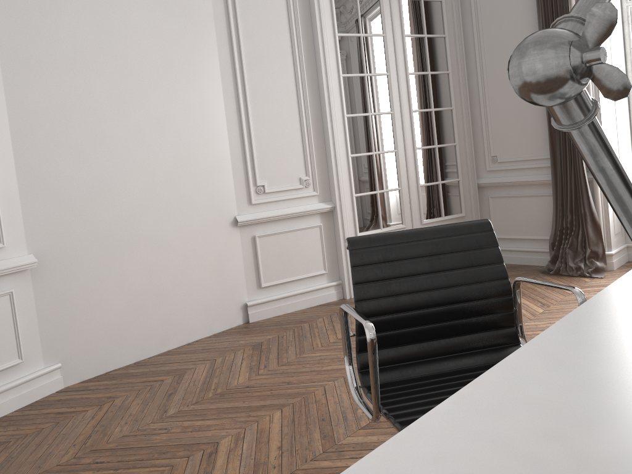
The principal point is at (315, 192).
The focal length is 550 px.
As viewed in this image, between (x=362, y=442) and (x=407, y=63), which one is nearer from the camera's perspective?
(x=362, y=442)

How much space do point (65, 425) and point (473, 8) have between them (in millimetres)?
4614

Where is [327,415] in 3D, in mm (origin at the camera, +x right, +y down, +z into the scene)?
(52, 1022, 2508)

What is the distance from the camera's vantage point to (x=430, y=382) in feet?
5.00

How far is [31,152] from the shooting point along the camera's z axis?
314cm

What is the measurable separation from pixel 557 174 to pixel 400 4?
6.54ft

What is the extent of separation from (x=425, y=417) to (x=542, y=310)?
10.3 ft

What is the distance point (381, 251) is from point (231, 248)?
2.57 m

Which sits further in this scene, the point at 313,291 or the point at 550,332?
the point at 313,291

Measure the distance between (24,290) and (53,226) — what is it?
1.27 feet

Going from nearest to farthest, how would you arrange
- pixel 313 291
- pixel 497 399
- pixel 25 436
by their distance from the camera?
pixel 497 399 < pixel 25 436 < pixel 313 291

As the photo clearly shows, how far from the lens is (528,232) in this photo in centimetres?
498

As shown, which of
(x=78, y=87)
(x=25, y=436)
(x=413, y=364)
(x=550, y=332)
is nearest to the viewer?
(x=550, y=332)

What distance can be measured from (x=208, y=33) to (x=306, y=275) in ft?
6.58

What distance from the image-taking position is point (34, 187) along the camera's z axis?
3.14 meters

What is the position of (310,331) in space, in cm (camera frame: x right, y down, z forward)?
(-4, 96, 376)

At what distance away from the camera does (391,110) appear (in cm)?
474

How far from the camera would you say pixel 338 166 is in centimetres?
446

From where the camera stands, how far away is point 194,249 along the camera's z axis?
3861mm

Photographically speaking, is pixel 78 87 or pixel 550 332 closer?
pixel 550 332

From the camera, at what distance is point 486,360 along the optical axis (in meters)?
1.63

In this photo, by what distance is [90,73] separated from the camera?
3.39 metres

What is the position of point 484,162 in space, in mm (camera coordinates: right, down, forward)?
(1612, -287, 5210)
